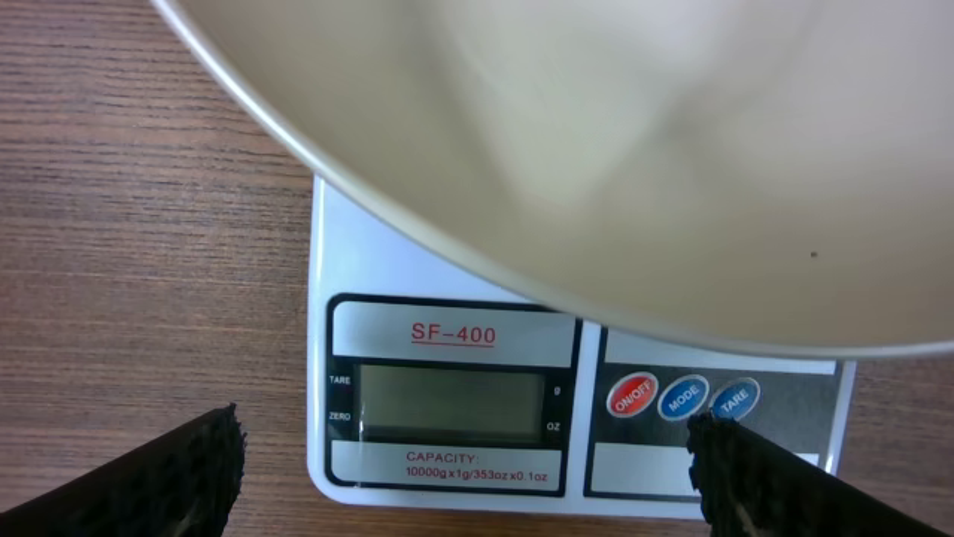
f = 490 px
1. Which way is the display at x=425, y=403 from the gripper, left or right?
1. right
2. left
2
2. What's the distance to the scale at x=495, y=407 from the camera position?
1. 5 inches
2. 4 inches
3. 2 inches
1
